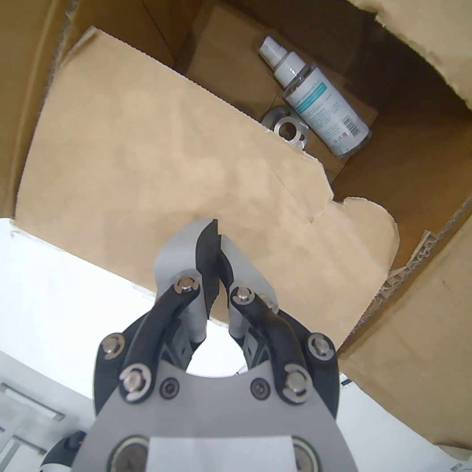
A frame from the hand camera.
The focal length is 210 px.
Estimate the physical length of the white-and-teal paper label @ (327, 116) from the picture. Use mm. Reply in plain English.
The estimated length of the white-and-teal paper label @ (327, 116) is 83 mm.
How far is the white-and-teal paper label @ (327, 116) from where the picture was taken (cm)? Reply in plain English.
The white-and-teal paper label @ (327, 116) sits 20.1 cm from the camera.
